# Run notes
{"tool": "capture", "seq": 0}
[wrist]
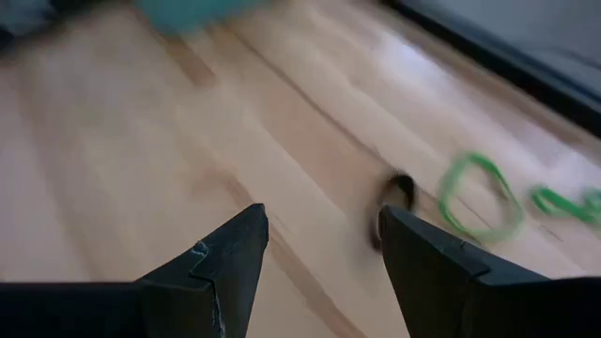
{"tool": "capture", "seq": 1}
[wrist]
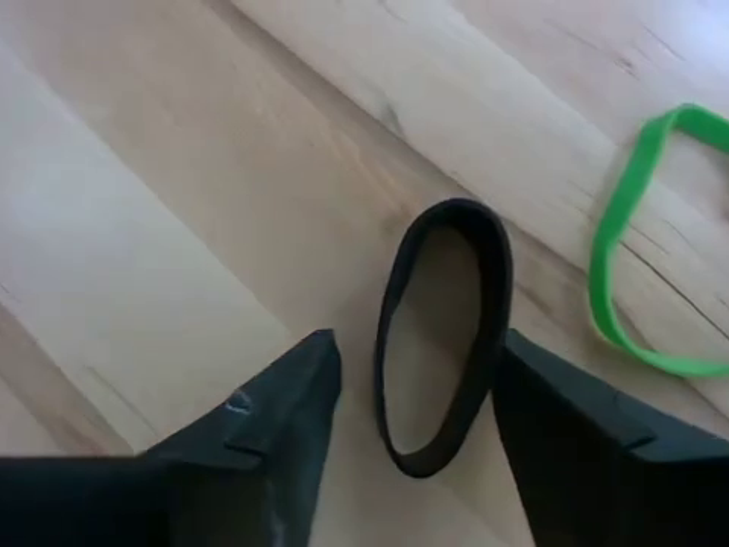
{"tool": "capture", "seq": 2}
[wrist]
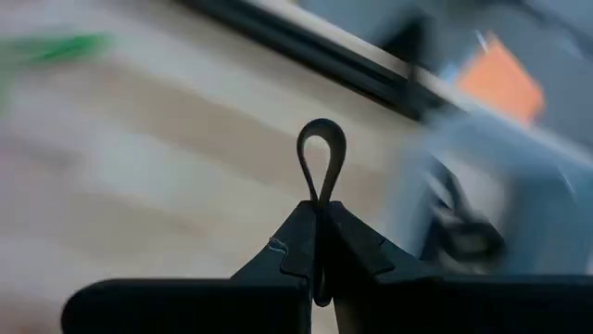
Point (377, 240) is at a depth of 7.5 cm.
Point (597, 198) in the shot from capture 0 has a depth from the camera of 20.1 cm.
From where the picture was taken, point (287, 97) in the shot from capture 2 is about 23.0 cm away.
